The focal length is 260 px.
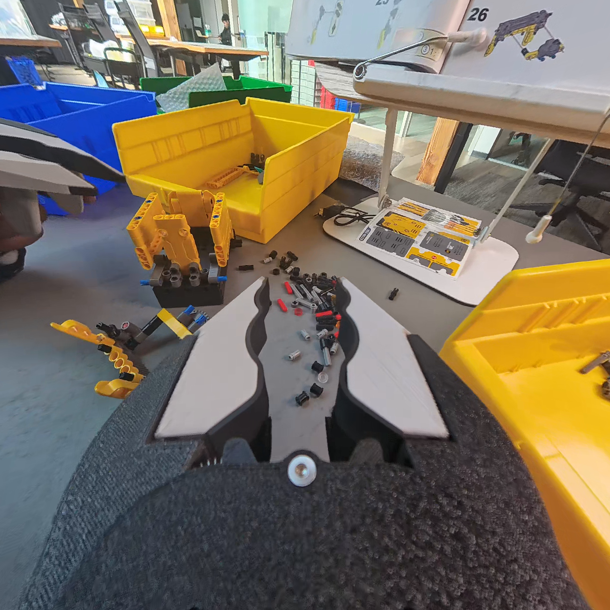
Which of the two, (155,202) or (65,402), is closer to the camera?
(65,402)

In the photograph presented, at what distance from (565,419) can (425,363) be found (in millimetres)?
193

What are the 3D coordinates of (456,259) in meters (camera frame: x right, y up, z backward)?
(0.182, 0.055, -0.308)

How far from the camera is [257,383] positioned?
7.5 centimetres

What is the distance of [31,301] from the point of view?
0.240 metres

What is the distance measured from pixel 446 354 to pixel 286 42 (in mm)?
363

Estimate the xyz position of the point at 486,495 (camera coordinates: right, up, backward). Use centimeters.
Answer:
(3.6, -3.8, -5.2)

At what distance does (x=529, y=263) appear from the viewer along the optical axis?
0.331m

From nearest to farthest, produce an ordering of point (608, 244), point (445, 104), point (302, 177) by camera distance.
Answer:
point (445, 104) < point (302, 177) < point (608, 244)

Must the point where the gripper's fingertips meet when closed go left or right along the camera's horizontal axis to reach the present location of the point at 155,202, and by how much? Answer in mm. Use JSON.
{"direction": "left", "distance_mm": 141}

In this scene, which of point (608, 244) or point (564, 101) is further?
point (608, 244)

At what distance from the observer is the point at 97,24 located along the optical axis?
281.6cm

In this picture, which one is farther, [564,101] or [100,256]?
[100,256]

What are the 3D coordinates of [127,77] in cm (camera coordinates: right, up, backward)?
(-131.8, 168.7, -190.1)

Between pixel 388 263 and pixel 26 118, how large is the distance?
65.4 cm

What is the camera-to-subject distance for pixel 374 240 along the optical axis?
0.335m

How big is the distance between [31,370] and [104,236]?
19.1 cm

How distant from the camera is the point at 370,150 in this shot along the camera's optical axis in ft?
1.583

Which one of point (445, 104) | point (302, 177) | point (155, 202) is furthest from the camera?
point (302, 177)

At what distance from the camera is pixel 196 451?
0.191ft

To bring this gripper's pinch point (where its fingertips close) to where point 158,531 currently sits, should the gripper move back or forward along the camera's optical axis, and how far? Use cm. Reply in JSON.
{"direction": "back", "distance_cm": 10.9}

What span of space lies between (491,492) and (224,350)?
3.01 inches

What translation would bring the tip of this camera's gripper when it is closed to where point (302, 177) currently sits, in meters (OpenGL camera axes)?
(-0.004, 0.155, -0.185)

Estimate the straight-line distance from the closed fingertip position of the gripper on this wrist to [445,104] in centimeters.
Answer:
20.3

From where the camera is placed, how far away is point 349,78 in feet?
0.856

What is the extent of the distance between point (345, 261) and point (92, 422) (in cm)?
27.2

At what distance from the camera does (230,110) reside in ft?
1.463
